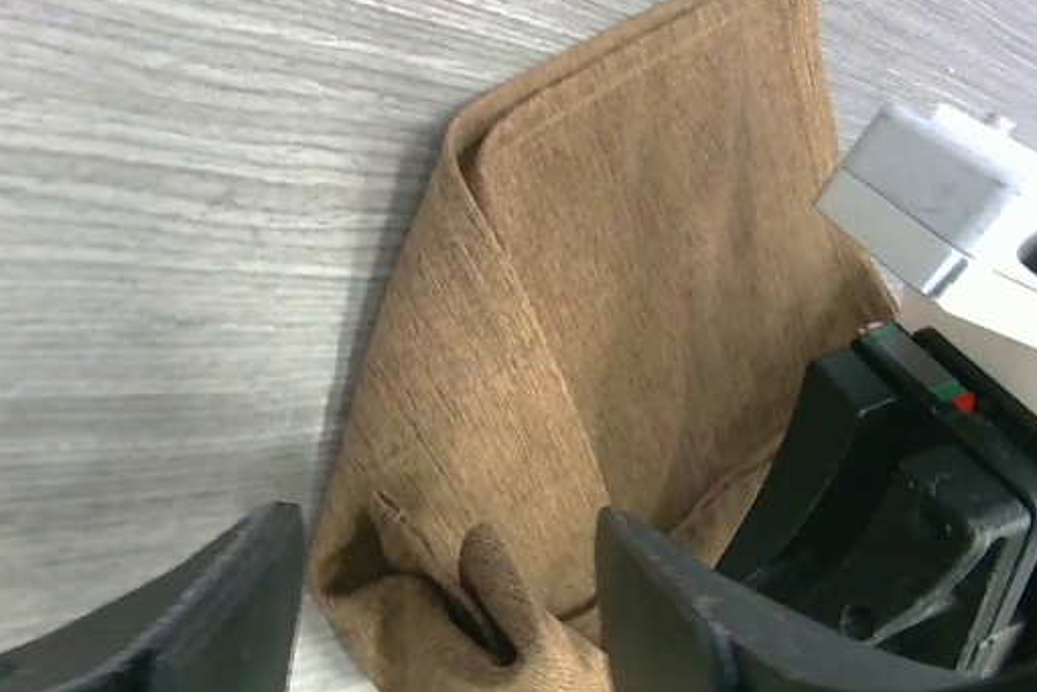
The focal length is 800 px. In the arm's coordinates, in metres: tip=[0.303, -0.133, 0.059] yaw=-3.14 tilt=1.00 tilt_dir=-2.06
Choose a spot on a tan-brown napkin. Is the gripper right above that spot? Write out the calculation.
Tan-brown napkin: at (619, 285)
Spot straight below the gripper: (333, 501)
Error right in the image ≈ 0.095 m
Error up in the image ≈ 0.058 m
Image right, in the arm's axes = (cos(yaw), sin(yaw)) = (cos(-3.14), sin(-3.14)) = (-1.000, -0.002)
Image up, in the arm's axes = (-sin(yaw), cos(yaw)) = (0.002, -1.000)
Move = error right × image right + error up × image up = 0.095 × (-1.000, -0.002) + 0.058 × (0.002, -1.000) = (-0.095, -0.058) m
Goal = tip + move = (0.303, -0.133) + (-0.095, -0.058) = (0.208, -0.191) m
Length of the move = √((-0.095)² + (-0.058)²) = 0.111 m
Lined up (within 0.02 m)? 0.111 ≥ 0.02, so no
